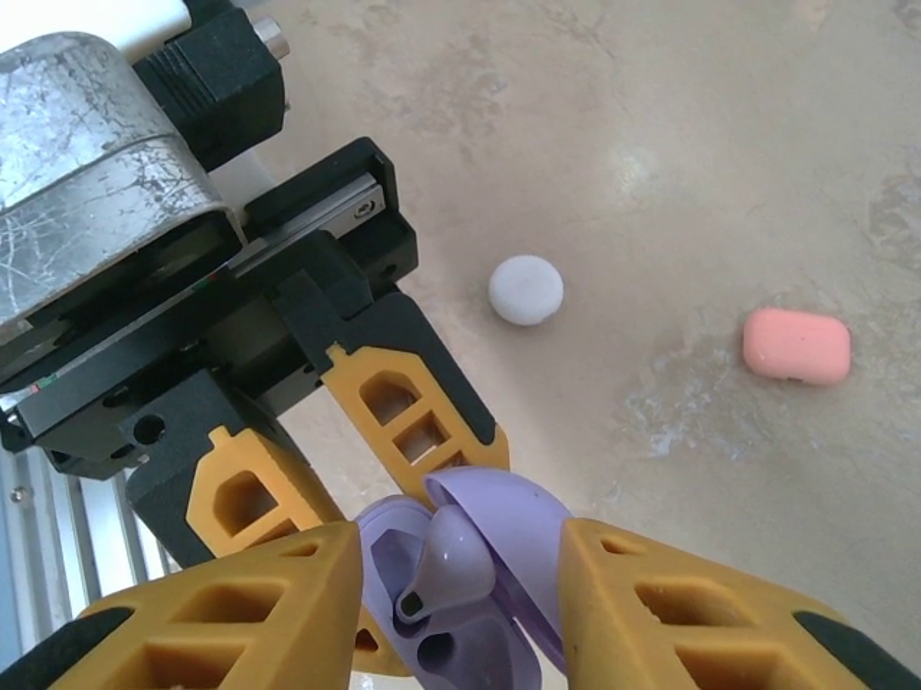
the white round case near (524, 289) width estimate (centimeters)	5.0
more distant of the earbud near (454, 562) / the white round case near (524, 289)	white round case
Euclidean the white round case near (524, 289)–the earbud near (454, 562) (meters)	0.291
